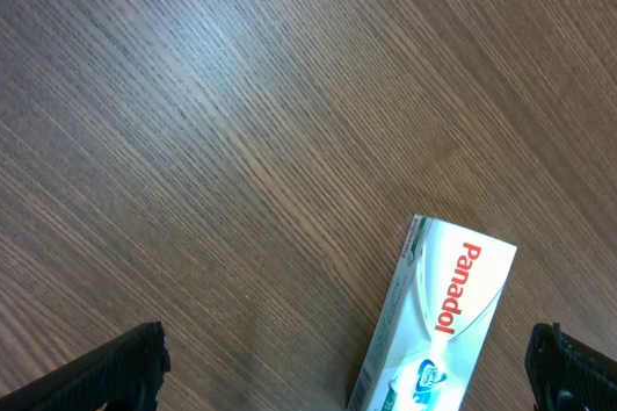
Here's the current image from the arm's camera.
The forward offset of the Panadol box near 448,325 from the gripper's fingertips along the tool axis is 7.6 cm.
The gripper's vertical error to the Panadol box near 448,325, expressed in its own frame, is 6.5 cm down.
